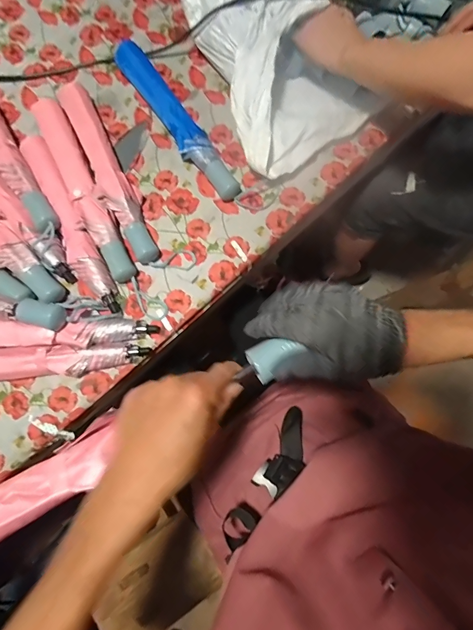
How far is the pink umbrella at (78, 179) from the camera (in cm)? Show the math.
Edge pixels: (41, 98), (127, 282)
True span ≈ 33.8 cm
Apparent span = √((127 - 41)² + (282 - 98)²) = 203 px
Focal length ≈ 340 px
Distance = focal length · true span / apparent span = 340 · 33.8 / 203 = 56.6 cm
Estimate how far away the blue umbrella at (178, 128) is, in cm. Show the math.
Edge pixels: (120, 42), (232, 200)
True span ≈ 33.6 cm
Apparent span = √((232 - 120)² + (200 - 42)²) = 194 px
Distance = focal length · true span / apparent span = 340 · 33.6 / 194 = 58.9 cm
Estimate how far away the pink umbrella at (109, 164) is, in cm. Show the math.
Edge pixels: (66, 85), (150, 262)
True span ≈ 33.0 cm
Apparent span = √((150 - 66)² + (262 - 85)²) = 196 px
Distance = focal length · true span / apparent span = 340 · 33.0 / 196 = 57.2 cm
